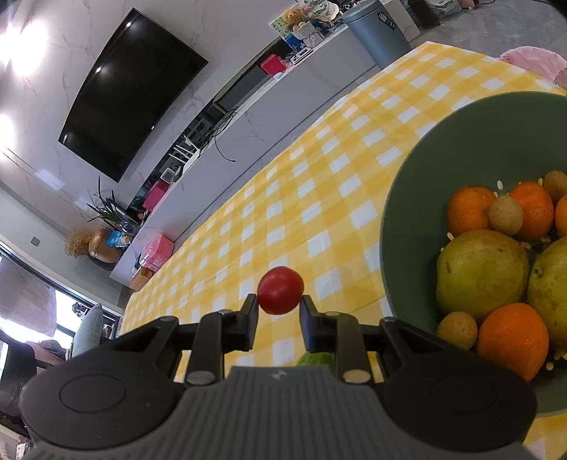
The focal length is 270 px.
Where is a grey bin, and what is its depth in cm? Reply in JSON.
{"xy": [379, 32], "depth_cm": 96.0}
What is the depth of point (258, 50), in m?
1.41
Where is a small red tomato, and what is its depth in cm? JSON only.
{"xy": [280, 290], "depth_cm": 12.7}
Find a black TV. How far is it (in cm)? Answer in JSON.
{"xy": [131, 92], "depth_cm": 139.1}
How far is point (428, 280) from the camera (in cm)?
15.0
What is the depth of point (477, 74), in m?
0.23
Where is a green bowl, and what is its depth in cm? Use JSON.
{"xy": [408, 198], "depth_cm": 15.3}
